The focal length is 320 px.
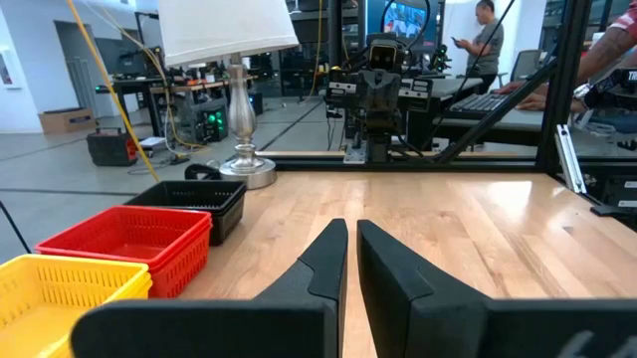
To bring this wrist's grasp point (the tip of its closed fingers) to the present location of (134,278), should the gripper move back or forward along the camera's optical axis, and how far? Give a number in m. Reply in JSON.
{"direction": "forward", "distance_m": 0.168}

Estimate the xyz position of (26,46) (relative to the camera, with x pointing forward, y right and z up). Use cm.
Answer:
(426.3, -392.9, 181.6)

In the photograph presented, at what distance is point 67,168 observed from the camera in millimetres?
3565

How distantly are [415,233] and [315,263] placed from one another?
431 millimetres

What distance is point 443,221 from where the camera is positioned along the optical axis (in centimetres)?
50.7

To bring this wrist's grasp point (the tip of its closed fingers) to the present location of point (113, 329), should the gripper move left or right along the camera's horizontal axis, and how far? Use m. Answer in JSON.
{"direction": "left", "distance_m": 0.033}

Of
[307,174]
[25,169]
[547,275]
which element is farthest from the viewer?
[25,169]

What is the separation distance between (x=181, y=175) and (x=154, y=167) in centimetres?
49.7

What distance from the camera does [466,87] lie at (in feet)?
3.823

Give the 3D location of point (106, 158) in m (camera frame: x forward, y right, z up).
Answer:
(3.548, -2.387, 0.264)

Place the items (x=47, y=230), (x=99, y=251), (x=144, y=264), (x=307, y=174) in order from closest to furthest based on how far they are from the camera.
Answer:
(x=144, y=264)
(x=99, y=251)
(x=307, y=174)
(x=47, y=230)

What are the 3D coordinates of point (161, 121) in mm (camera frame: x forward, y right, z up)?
(3779, -1877, 714)

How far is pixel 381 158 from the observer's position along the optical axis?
2.460ft

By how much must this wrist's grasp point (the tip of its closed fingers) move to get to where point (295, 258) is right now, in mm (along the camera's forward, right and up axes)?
(318, -45, -81)

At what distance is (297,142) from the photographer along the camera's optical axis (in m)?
3.428

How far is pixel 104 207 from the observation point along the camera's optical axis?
8.555ft

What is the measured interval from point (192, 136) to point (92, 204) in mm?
1492

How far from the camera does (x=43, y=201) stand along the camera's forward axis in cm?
276.7

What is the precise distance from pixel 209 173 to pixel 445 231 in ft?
1.622

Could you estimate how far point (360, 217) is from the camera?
0.531 meters

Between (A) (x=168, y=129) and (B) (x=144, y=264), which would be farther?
(A) (x=168, y=129)

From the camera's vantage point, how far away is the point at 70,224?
7.760 feet

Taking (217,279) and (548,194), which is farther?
(548,194)

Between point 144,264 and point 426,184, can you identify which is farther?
point 426,184

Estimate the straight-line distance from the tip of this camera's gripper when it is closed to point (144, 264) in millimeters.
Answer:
259

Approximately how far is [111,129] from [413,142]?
370.9cm

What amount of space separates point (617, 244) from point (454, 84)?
859mm
